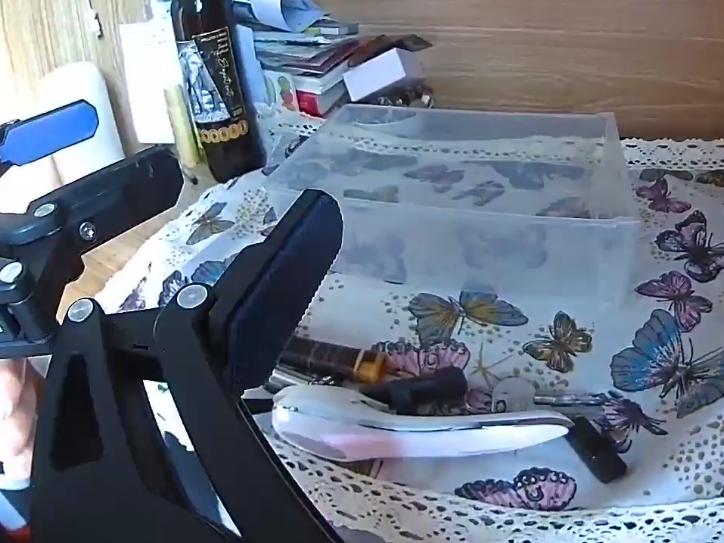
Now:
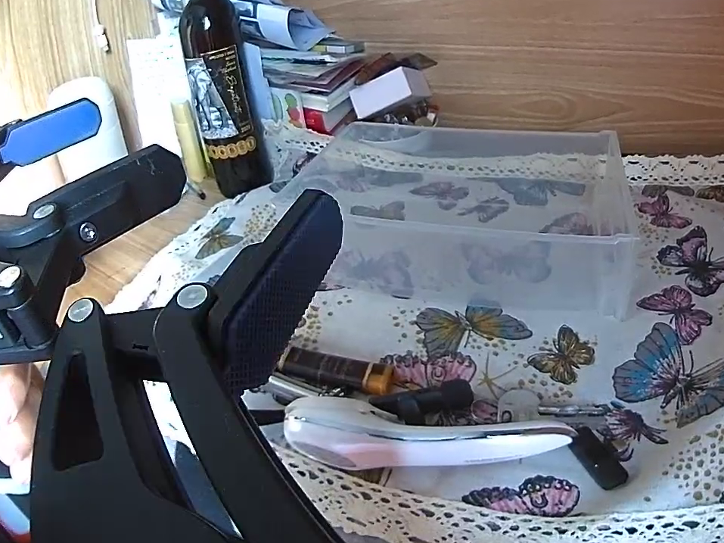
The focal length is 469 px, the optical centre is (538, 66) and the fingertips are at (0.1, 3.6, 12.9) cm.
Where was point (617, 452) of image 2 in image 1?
[615, 444]
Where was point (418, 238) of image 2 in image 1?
[412, 222]
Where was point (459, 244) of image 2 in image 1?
[454, 229]
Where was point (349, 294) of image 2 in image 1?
[341, 279]
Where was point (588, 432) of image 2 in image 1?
[585, 422]
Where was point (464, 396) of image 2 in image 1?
[457, 385]
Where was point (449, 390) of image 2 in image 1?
[443, 378]
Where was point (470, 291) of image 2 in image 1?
[465, 276]
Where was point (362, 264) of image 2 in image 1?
[355, 249]
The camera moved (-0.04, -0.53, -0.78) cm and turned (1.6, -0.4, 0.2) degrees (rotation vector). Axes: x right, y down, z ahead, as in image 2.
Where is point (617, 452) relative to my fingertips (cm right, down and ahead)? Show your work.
Match in image 1: (615, 444)
Lens distortion: too large to triangulate
Estimated depth ≈ 18.3 cm
Right of the camera ≈ 4.2 cm
Down from the camera ≈ 20.5 cm
Offset = (right, down, depth) - fingertips = (4.2, 20.5, 18.3) - (0.1, 3.6, 12.9) = (4.1, 16.9, 5.4) cm
Is that point where the fingertips would close? no
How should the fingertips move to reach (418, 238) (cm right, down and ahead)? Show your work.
Match in image 1: (412, 222)
Lens distortion: too large to triangulate
Estimated depth ≈ 28.0 cm
Right of the camera ≈ -7.7 cm
Down from the camera ≈ 11.1 cm
Offset = (right, down, depth) - fingertips = (-7.7, 11.1, 28.0) - (0.1, 3.6, 12.9) = (-7.8, 7.5, 15.1) cm
Is that point where the fingertips would close? no
